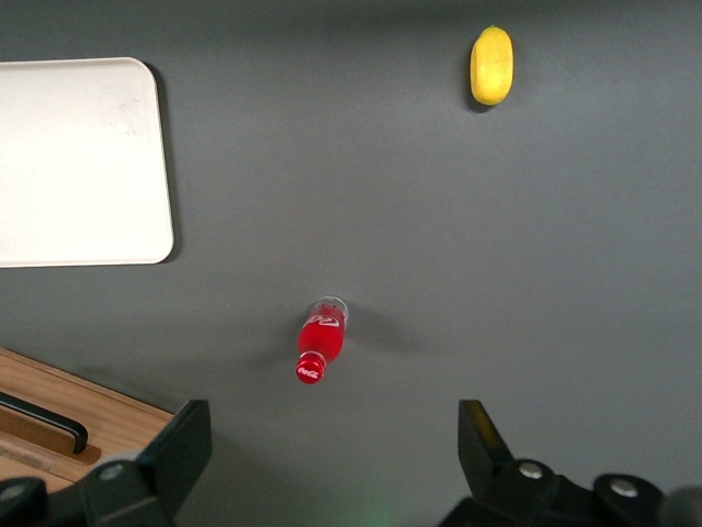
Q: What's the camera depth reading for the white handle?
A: Not in view
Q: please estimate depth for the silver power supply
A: No silver power supply visible
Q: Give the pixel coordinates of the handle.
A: 59,421
